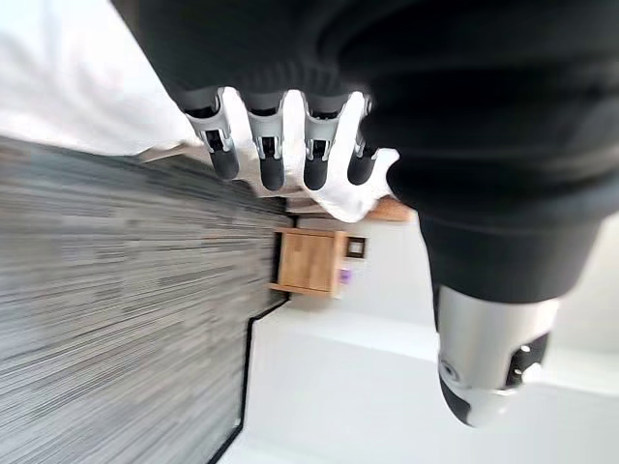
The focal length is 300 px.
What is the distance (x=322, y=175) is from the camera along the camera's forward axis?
0.172 metres

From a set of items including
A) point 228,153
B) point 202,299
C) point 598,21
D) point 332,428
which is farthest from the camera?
point 332,428

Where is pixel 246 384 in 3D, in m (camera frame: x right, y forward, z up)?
(-0.333, 1.458, -0.649)

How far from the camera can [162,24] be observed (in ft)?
0.201

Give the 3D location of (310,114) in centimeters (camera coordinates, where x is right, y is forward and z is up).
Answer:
(-0.2, 12.4, 5.5)

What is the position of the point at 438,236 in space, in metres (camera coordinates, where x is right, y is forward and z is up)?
(0.026, 0.065, 0.003)

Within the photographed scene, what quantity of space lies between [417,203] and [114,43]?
280 mm

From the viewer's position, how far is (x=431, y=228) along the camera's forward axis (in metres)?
0.066

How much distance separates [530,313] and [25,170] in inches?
29.42

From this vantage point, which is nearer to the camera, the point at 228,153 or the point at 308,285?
the point at 228,153

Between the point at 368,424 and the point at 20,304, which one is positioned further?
the point at 368,424

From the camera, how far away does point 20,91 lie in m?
0.240

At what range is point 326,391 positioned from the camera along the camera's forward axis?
138.7 centimetres

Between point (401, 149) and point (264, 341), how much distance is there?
1.512m

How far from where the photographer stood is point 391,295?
171.3cm

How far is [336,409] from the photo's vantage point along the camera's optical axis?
136.9 cm

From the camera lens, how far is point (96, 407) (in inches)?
28.80

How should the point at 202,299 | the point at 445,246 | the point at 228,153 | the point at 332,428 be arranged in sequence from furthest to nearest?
the point at 332,428
the point at 202,299
the point at 228,153
the point at 445,246

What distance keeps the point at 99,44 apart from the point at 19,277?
528 mm

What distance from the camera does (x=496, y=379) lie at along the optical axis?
0.070m

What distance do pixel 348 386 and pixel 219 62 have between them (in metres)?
1.460

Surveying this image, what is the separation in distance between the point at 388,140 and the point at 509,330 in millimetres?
47

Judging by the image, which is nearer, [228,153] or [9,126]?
[228,153]
